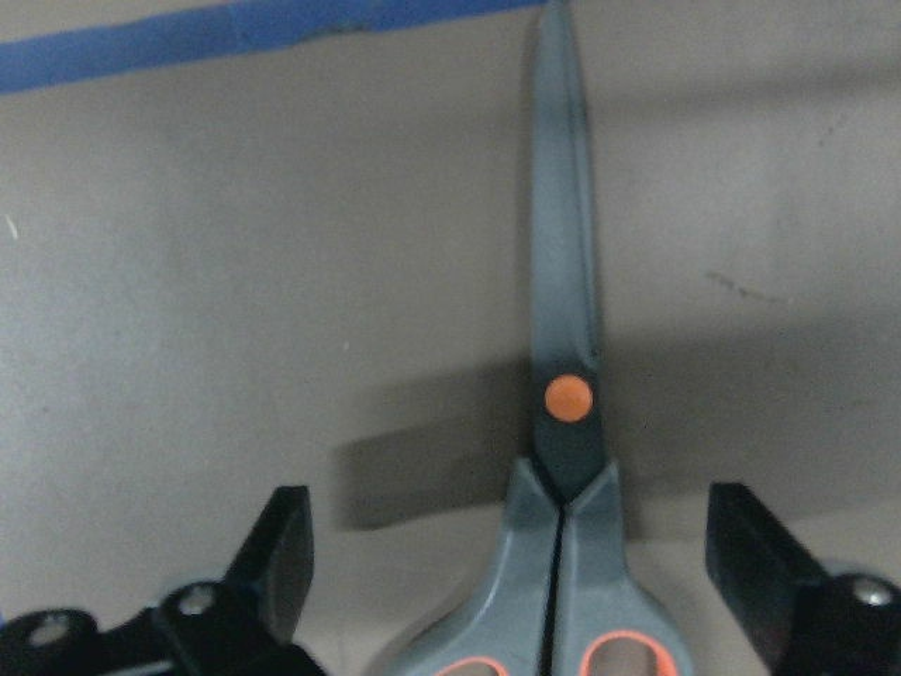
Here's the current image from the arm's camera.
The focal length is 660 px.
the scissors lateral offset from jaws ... 0.4 in to the right.
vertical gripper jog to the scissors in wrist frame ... 0.7 in down.
